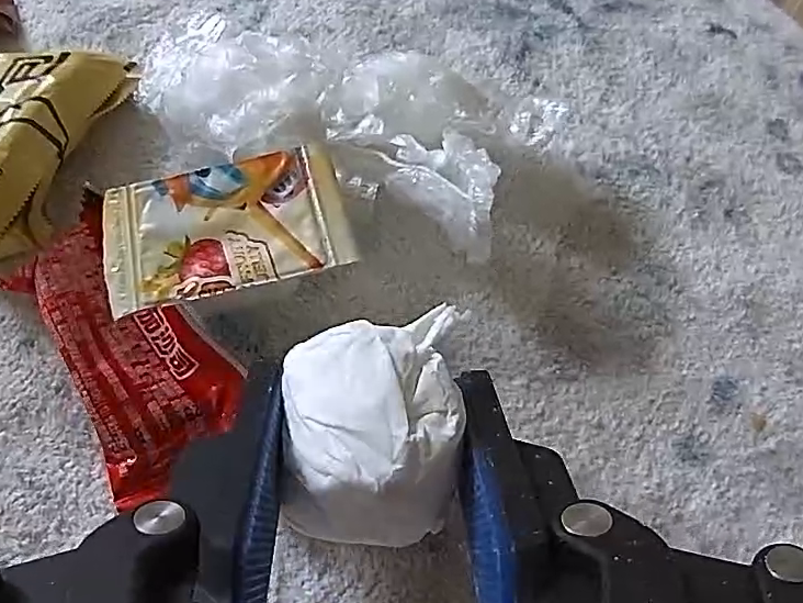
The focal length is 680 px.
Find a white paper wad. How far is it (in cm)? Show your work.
Pixel: (370, 443)
Endpoints: (286, 427), (464, 426)
Apparent span = √((464 − 286)² + (427 − 426)²) = 178 px
True span ≈ 2.7 cm
Distance from the camera = focal length × true span ÷ apparent span = 680 × 2.7 ÷ 178 = 10.3 cm
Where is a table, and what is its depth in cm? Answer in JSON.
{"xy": [584, 64], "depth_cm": 18.7}
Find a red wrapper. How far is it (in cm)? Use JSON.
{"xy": [134, 360], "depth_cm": 13.1}
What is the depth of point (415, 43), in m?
0.193
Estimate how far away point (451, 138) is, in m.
0.142
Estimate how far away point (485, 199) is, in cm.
13.2
